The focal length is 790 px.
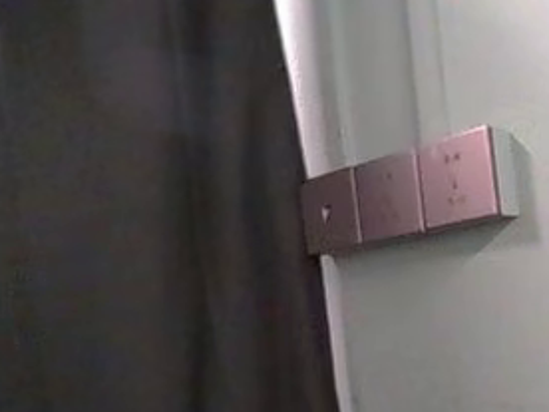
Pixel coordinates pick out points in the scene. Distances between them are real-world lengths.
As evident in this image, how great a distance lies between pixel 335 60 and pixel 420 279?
0.923ft

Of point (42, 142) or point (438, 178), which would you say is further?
point (42, 142)

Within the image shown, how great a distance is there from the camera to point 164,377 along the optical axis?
85.2 cm

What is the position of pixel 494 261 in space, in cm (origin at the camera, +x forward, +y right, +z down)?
(77.0, 22.1, 5.5)

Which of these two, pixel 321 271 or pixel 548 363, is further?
pixel 321 271

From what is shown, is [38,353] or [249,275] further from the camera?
[249,275]

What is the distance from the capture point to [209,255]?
0.899 meters

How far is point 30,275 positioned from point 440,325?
0.424 m

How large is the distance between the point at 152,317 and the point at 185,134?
8.19 inches

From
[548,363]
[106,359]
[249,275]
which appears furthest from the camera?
[249,275]

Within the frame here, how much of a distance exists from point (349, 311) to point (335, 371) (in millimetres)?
72

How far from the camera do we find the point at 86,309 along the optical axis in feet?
2.739

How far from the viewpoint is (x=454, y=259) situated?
80.5 cm

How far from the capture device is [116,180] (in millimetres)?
870

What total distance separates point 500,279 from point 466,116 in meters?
0.170

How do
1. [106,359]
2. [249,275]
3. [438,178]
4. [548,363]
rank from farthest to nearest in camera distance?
[249,275] > [106,359] > [438,178] > [548,363]

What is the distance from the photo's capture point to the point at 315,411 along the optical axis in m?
0.879

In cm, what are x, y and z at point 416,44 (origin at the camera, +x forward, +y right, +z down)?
(85.2, 15.3, -17.0)

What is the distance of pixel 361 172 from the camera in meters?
0.857

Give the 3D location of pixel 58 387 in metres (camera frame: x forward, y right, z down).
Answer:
(0.811, -0.219, 0.186)

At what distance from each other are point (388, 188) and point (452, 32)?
17.0 centimetres

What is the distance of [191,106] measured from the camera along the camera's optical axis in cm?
91.9

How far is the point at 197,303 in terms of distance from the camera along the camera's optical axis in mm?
884
